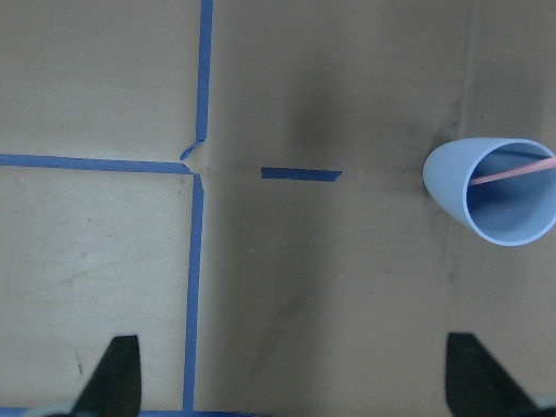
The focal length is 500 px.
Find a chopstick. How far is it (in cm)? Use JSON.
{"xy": [547, 161], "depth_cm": 35.0}
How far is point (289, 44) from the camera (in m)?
0.443
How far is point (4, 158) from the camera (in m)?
0.441
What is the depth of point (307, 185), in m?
0.460
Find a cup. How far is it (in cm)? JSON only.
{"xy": [495, 191], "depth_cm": 44.1}
